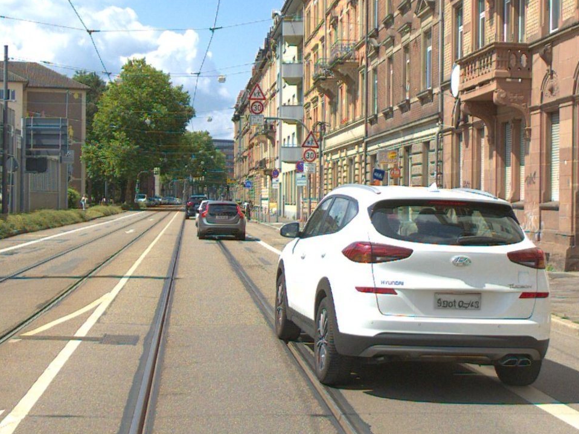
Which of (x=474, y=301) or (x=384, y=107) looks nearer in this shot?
(x=474, y=301)

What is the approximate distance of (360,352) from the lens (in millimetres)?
7357

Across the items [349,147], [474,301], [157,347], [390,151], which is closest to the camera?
[474,301]

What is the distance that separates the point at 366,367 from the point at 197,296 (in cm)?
799

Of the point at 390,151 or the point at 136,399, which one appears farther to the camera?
the point at 390,151

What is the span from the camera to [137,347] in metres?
9.94

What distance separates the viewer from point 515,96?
73.8 feet

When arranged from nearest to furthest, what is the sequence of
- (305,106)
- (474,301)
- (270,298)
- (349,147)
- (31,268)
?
(474,301) < (270,298) < (31,268) < (349,147) < (305,106)

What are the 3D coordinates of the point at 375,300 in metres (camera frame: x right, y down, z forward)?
(0.63, 0.59, 7.26)

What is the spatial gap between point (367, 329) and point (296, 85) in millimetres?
64851

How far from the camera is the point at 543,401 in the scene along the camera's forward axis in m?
7.77

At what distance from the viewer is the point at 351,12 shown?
47824 mm

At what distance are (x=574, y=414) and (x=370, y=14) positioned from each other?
120 feet

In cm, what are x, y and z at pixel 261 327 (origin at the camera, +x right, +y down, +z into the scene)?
(-34, 126, 1172)

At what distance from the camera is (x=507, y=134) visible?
82.2 feet

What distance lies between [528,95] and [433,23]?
9631 millimetres

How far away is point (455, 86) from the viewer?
28.0 meters

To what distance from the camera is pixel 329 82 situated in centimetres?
5165

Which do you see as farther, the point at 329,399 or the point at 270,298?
the point at 270,298

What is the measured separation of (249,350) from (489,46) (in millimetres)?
14702

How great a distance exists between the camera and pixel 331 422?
6.92m

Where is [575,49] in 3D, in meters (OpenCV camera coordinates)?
(5.87, -3.29, 20.08)

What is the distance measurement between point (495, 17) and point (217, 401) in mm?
19725
